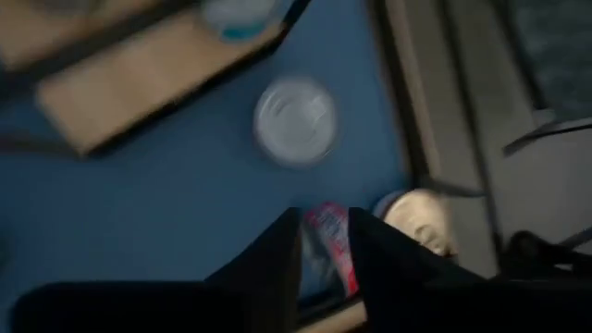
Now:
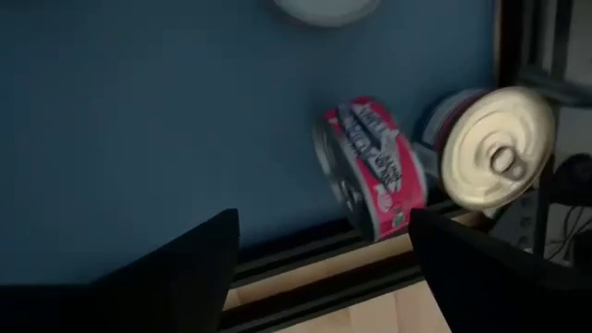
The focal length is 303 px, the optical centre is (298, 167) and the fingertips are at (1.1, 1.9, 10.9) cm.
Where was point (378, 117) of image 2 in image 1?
[338, 212]
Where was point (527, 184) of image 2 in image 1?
[444, 250]
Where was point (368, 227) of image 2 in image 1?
[340, 288]
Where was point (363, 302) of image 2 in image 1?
out of view
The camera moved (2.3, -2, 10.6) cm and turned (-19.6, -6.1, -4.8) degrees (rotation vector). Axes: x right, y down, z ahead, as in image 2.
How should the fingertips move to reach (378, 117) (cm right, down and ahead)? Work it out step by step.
Match in image 1: (338, 212)
Lens distortion: small
With the camera's turn undone = (338, 212) rotated by (19.6, 6.1, 4.8) degrees = (372, 112)
Disparity in x = 372 − 378 = -6 px, too small to triangulate
Depth by eye ≈ 15.8 cm
Right of the camera = (x − centre x) × depth / focal length = (378 − 298) × 15.8 / 303 = 4.2 cm
Down from the camera = (y − centre y) × depth / focal length = (117 − 167) × 15.8 / 303 = -2.6 cm
From the fingertips = (right, down, depth) − fingertips = (4.2, -2.6, 15.8) − (1.1, 1.9, 10.9) = (3.1, -4.5, 4.9) cm
Between the fingers? no
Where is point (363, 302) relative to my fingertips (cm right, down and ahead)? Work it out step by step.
Match in image 1: out of view, so can't triangulate
Depth by eye ≈ 25.5 cm
Right of the camera = (x − centre x) × depth / focal length = (363 − 298) × 25.5 / 303 = 5.5 cm
Down from the camera = (y − centre y) × depth / focal length = (302 − 167) × 25.5 / 303 = 11.4 cm
From the fingertips = (right, down, depth) − fingertips = (5.5, 11.4, 25.5) − (1.1, 1.9, 10.9) = (4.4, 9.5, 14.6) cm
Between the fingers? no
